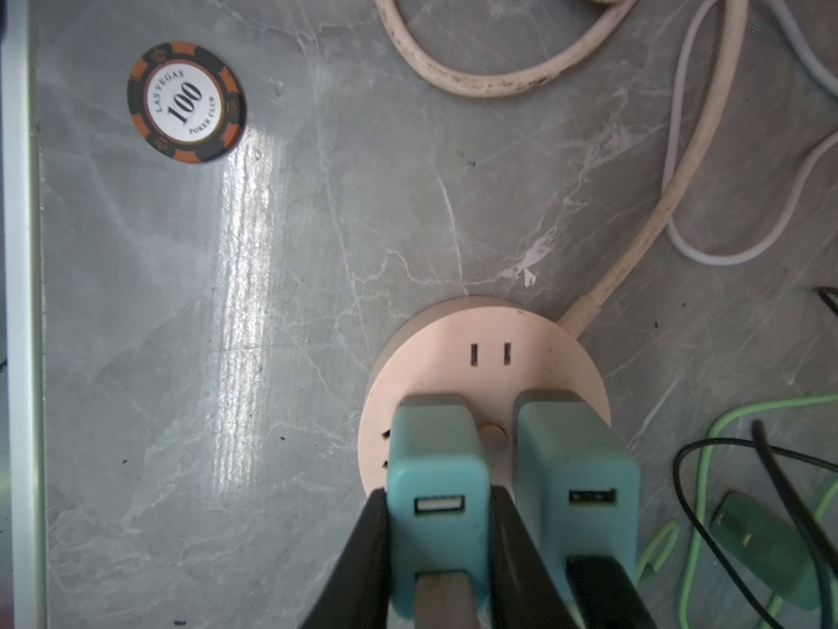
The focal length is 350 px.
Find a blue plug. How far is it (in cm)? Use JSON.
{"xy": [437, 463], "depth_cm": 8.4}
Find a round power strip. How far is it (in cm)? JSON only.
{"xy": [494, 332], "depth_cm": 13.1}
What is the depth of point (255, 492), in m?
0.16
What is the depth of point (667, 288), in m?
0.17
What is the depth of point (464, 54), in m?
0.14
